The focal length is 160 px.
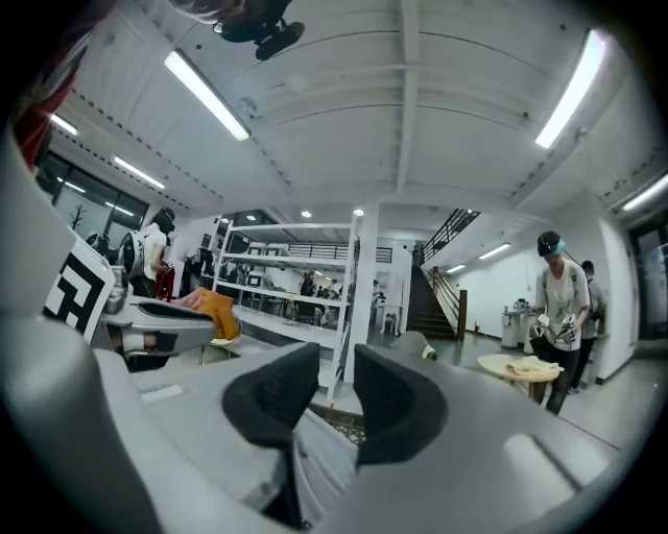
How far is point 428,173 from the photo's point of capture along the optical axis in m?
1.916

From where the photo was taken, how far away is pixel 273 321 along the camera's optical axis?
6.451 ft

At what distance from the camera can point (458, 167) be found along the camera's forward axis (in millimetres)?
1625

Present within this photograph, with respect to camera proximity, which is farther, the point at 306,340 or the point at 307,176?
the point at 307,176

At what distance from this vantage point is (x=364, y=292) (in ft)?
6.592

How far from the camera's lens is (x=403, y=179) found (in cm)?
197.5

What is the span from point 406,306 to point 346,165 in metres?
3.386

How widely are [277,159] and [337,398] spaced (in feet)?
10.873

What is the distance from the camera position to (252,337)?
2291 mm

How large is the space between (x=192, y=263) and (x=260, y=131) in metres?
4.413

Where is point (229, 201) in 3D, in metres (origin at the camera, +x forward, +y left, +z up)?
(3.284, 2.601, 1.561)

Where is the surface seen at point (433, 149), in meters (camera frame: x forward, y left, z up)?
(1.507, -1.241, 1.450)

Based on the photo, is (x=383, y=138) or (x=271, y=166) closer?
(x=383, y=138)

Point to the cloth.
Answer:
(319,459)

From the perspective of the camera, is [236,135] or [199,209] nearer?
[236,135]

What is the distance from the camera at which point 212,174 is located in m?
2.352

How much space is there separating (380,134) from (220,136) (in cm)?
220.2

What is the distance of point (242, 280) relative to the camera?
214.6cm
